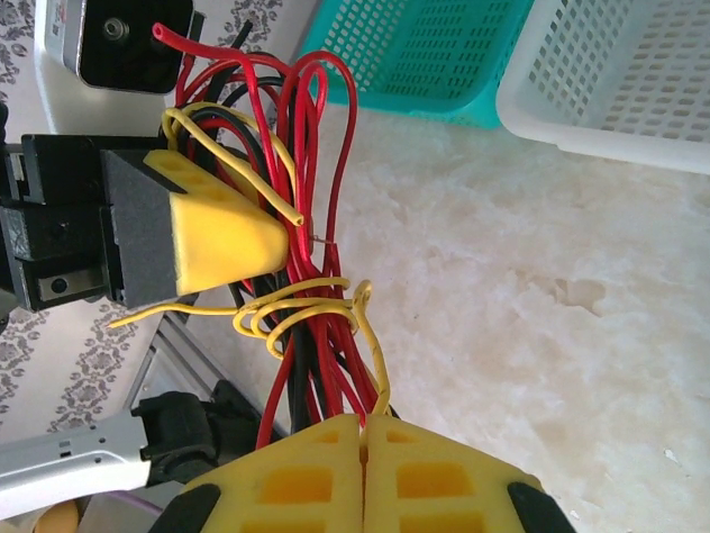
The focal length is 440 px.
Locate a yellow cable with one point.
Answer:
(376, 367)

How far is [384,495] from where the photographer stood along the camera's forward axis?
61 millimetres

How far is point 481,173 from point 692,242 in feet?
0.626

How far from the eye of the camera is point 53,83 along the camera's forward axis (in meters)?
0.164

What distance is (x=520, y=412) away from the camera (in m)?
0.368

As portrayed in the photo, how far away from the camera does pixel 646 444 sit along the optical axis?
309 millimetres

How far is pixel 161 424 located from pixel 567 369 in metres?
0.387

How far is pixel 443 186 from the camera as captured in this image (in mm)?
474

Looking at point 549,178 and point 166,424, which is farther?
point 166,424

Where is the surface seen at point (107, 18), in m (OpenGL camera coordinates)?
(-0.087, 0.087, -0.154)

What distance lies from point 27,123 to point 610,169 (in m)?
0.658

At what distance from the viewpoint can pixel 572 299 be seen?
0.365 m

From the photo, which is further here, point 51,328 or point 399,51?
point 51,328

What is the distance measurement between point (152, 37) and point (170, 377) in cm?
63.9

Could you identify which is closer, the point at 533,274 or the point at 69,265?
the point at 69,265

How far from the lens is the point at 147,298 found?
160 mm

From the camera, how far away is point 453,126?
1.591 ft

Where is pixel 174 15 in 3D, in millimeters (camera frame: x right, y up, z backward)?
(-70, 97, -171)
